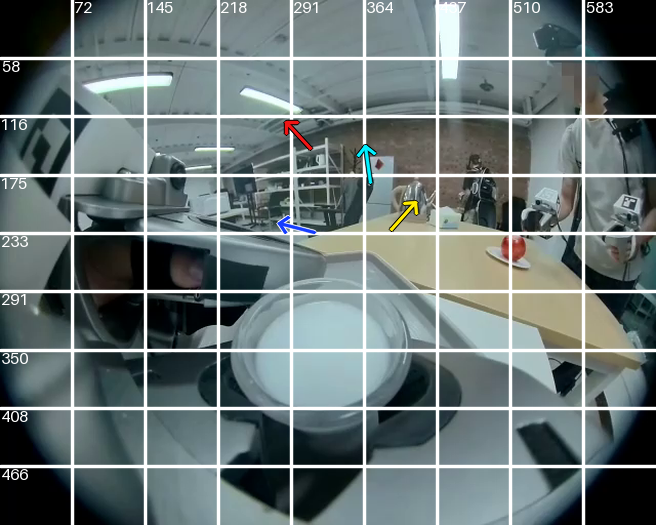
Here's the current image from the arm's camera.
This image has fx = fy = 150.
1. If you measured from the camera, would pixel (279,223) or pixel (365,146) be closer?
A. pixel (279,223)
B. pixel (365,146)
B. pixel (365,146)
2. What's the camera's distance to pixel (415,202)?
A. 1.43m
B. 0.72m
B. 0.72m
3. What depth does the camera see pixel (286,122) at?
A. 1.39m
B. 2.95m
B. 2.95m
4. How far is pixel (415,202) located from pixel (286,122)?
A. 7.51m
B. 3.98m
B. 3.98m
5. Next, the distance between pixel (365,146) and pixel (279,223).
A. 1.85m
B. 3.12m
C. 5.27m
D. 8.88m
B. 3.12m
